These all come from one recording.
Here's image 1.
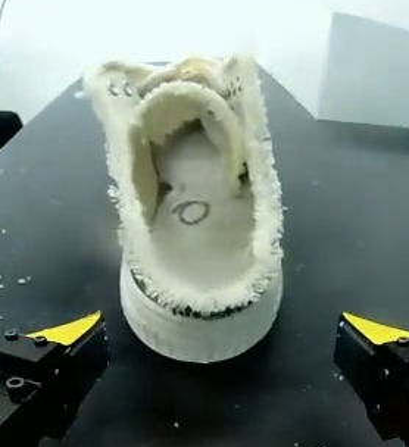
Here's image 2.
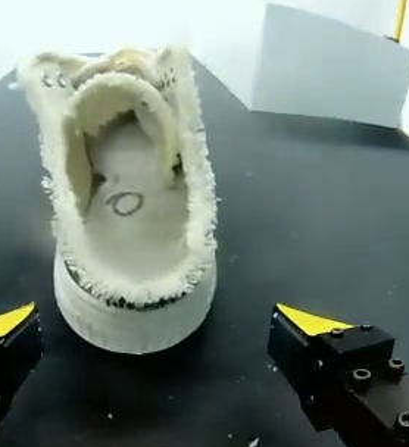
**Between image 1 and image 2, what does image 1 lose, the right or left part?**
Right.

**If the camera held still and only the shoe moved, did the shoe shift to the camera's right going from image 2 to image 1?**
Yes.

